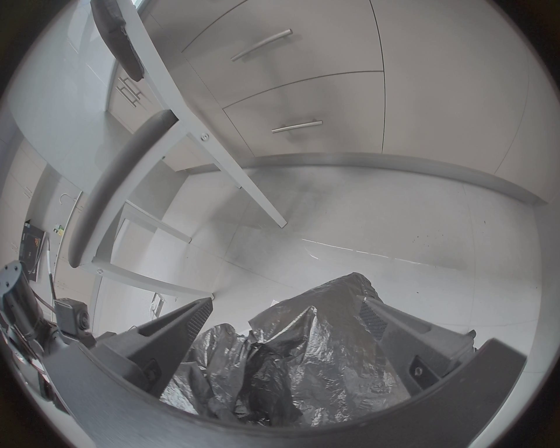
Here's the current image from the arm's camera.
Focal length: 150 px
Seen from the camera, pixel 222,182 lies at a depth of 778 mm.
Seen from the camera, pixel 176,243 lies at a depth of 717 mm.
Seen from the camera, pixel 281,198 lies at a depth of 560 mm.
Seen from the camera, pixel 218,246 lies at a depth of 579 mm.
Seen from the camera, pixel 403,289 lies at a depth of 283 mm.
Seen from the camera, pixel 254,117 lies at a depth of 396 mm.
